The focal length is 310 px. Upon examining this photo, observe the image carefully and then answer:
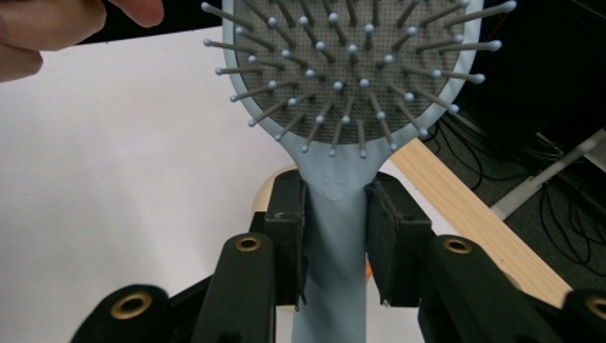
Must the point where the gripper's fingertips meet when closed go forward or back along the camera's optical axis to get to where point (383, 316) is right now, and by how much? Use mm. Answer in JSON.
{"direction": "forward", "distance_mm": 174}

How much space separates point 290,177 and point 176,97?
371mm

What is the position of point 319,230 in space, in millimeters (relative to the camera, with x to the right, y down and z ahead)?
(4, 15, 78)

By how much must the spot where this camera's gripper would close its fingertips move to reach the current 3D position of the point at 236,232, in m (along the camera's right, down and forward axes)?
(-0.074, 0.054, 0.196)

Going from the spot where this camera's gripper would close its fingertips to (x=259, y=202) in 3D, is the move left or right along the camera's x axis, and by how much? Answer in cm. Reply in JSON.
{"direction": "left", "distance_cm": 4.1}

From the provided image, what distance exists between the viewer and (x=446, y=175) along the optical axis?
1.458ft

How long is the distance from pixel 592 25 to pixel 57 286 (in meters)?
1.443

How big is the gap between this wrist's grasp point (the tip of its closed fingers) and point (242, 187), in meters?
0.240

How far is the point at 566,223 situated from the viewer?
1.347 m

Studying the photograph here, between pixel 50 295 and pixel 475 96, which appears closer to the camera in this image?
pixel 50 295

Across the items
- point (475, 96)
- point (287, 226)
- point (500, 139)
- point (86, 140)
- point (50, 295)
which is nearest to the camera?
point (287, 226)

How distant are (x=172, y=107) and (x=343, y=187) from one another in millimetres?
370

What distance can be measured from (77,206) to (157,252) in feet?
0.300

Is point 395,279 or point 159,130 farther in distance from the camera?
point 159,130

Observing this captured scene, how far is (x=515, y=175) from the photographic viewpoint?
4.850 ft

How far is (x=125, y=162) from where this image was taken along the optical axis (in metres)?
0.331

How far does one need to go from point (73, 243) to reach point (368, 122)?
303mm

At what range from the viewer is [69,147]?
32.8 cm

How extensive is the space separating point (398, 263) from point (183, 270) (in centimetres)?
25.6

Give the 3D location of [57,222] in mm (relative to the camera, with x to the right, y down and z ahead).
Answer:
(-223, 46, 280)

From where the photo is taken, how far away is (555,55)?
3.582 feet

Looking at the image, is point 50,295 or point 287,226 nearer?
point 287,226

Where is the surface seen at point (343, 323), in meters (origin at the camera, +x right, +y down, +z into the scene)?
(0.011, 0.040, 0.080)

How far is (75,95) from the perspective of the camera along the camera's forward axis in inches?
14.65

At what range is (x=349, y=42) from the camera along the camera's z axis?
2.80 inches

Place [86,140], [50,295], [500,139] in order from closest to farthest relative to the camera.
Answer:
[50,295]
[86,140]
[500,139]

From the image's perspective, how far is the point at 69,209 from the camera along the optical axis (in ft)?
0.949
